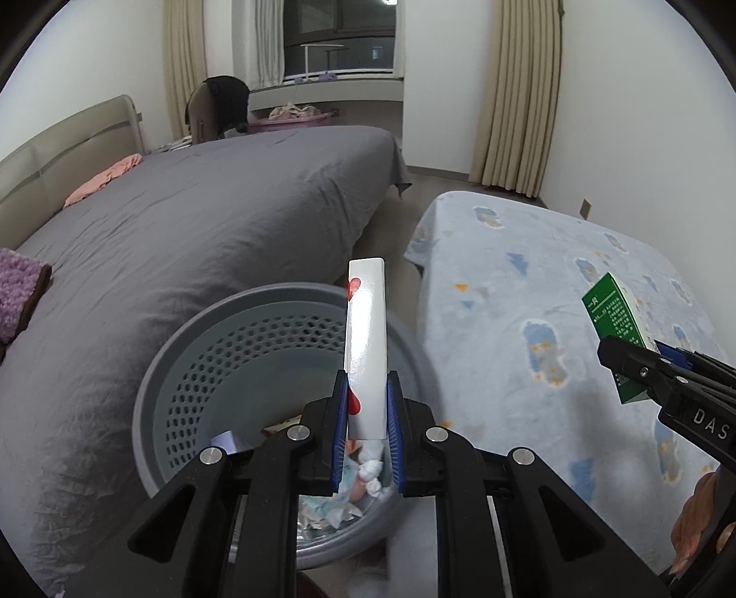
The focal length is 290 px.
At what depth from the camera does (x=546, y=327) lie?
0.272 meters

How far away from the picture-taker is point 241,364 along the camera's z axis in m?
0.316

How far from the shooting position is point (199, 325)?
0.258m

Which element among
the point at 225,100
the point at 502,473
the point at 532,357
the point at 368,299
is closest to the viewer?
the point at 502,473

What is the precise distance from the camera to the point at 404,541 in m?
0.132

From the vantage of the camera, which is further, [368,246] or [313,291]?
[368,246]

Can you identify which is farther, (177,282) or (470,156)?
(470,156)

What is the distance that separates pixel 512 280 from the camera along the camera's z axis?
0.333 m

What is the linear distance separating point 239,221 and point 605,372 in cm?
54.7

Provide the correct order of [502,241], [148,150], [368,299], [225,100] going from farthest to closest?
[148,150]
[225,100]
[502,241]
[368,299]

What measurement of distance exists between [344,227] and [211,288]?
0.441 metres

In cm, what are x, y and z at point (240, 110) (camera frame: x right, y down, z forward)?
(-89.3, -134.4, 154.2)

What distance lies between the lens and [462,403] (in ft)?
0.691

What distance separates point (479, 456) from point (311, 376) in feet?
1.052

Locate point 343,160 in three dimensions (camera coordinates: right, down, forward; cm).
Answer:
(-6.7, -38.1, 71.6)

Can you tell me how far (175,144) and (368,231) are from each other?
1689 mm

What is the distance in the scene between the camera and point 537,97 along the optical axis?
124.4cm

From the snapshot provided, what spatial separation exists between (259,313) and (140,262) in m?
0.238

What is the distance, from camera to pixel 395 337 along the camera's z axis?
0.243 metres

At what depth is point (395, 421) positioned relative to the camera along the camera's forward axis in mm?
86

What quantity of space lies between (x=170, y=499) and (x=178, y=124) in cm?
311.0

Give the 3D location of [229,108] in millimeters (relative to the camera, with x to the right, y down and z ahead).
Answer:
(-946, -1320, 1468)

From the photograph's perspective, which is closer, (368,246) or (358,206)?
(358,206)
